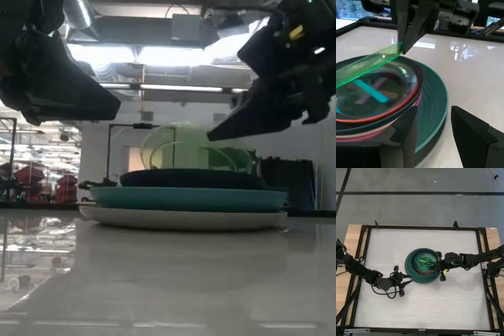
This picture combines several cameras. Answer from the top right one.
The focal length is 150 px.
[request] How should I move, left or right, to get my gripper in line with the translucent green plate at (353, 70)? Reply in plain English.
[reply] From what I can see, left.
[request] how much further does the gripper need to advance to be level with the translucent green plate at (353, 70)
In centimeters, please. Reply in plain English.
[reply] The translucent green plate at (353, 70) is 7.7 cm ahead.
